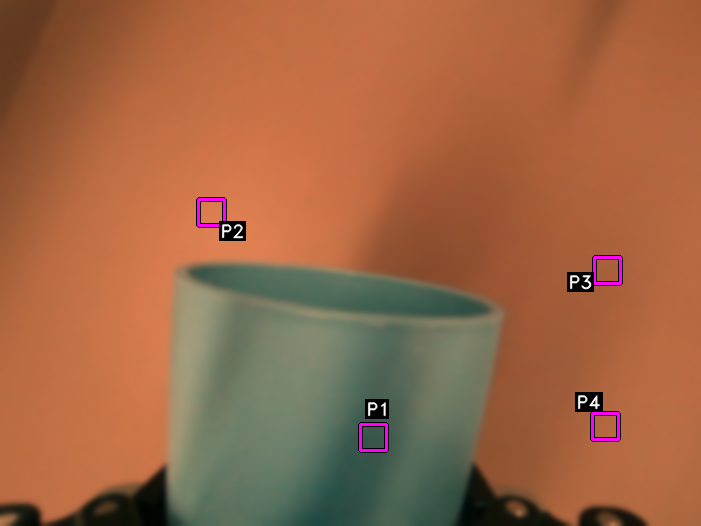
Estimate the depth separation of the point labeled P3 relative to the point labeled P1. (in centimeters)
40.3 cm
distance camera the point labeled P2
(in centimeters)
45.0 cm
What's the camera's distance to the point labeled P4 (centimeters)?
48.5 cm
